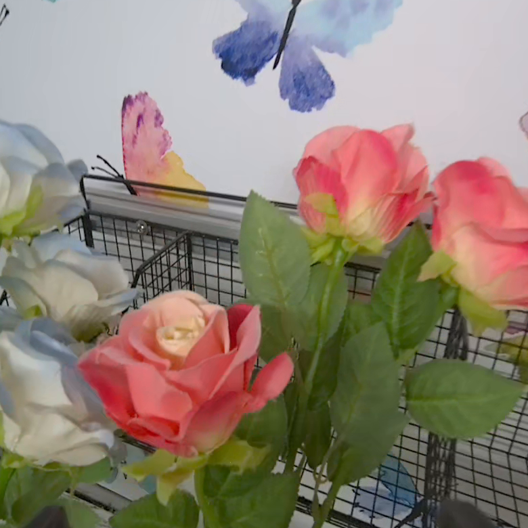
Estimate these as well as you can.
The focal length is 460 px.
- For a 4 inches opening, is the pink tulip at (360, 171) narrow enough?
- yes
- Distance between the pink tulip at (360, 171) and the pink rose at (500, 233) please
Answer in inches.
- 3 inches or so.
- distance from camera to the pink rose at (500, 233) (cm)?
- Approximately 20 centimeters.
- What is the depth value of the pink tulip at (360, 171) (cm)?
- I'd say 23 centimeters.
